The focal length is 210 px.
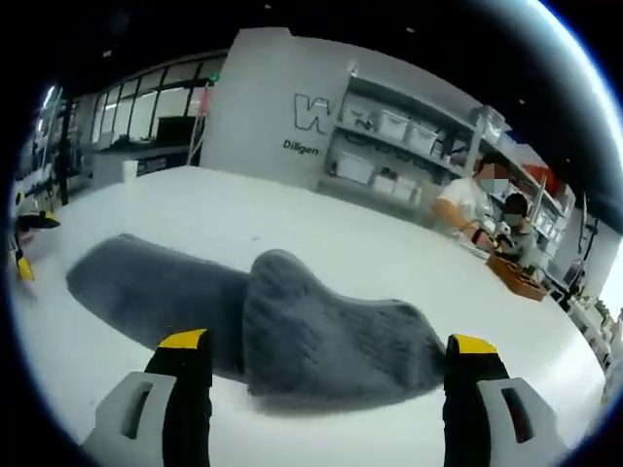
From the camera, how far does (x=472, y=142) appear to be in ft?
5.242

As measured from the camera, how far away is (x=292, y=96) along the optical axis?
2.115 m

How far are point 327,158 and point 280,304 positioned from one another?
8.196ft

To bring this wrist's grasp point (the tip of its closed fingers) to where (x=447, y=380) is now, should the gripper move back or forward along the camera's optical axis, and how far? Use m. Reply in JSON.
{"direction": "back", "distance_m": 0.060}

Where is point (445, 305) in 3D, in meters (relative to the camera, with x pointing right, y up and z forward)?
(0.264, -0.137, 0.375)

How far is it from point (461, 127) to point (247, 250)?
258.4 cm

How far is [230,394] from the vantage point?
0.141 m

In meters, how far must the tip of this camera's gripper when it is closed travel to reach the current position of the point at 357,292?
0.230

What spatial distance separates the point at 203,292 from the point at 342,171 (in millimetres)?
2124

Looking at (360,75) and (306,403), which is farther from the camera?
(360,75)

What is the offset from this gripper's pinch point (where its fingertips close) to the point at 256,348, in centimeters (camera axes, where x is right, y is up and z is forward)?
(-7.0, -3.9, 3.2)

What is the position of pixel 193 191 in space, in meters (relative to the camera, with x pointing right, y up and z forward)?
(-0.439, 0.175, 0.584)

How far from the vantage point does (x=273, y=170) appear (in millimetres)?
2549

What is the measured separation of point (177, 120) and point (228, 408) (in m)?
4.128

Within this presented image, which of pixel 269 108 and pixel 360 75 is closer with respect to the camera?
pixel 360 75

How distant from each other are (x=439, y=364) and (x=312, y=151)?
8.532 feet

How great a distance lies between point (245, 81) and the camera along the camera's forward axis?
193.7cm

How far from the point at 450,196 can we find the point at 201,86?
4086 mm

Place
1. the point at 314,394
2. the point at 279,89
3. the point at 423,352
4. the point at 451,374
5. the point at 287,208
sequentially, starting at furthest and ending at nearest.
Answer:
the point at 279,89 → the point at 287,208 → the point at 423,352 → the point at 314,394 → the point at 451,374

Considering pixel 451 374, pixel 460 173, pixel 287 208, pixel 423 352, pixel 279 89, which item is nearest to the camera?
pixel 451 374

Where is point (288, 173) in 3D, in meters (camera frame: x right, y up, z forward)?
(-0.449, 0.902, 2.567)

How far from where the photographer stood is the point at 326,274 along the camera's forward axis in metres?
0.377

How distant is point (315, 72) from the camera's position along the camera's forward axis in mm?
1962

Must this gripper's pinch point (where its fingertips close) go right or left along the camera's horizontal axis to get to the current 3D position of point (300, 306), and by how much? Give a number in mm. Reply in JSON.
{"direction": "left", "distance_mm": 36}

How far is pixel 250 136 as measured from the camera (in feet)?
7.590

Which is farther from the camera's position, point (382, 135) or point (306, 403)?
point (382, 135)

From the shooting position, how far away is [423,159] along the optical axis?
2339 millimetres
